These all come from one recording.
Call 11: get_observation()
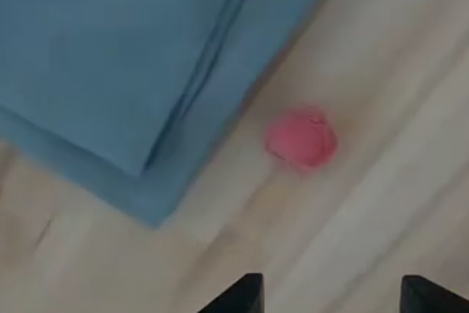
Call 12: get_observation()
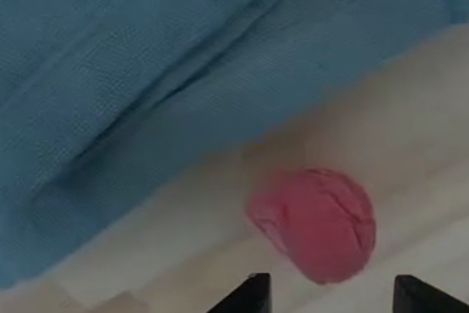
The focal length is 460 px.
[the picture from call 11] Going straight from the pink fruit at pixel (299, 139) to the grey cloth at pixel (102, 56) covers 7.9 cm.
